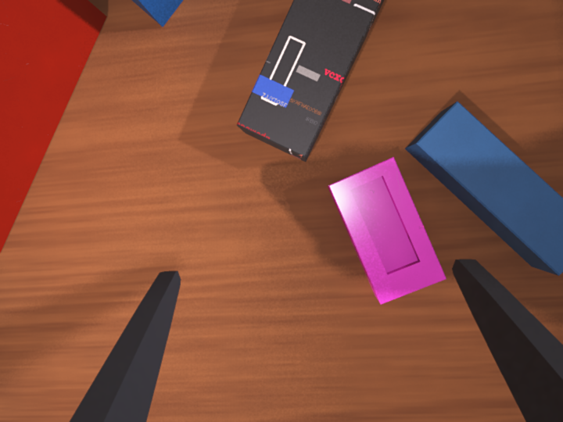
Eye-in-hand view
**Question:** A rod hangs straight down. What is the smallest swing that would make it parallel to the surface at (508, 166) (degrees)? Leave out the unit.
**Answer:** 90

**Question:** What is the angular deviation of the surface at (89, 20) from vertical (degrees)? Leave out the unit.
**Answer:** 0

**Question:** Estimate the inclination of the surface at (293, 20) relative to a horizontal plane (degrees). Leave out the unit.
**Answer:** 0

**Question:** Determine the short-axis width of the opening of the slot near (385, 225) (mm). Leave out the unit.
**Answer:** 21

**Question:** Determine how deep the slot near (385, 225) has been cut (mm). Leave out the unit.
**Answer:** 4

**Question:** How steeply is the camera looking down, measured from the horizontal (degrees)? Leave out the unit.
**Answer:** 84

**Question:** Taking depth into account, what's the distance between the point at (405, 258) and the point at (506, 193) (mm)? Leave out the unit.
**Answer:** 65

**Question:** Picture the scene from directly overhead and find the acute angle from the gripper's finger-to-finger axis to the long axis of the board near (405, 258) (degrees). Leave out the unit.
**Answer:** 69

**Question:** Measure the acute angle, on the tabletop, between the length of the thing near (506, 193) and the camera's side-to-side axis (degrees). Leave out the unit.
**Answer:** 43

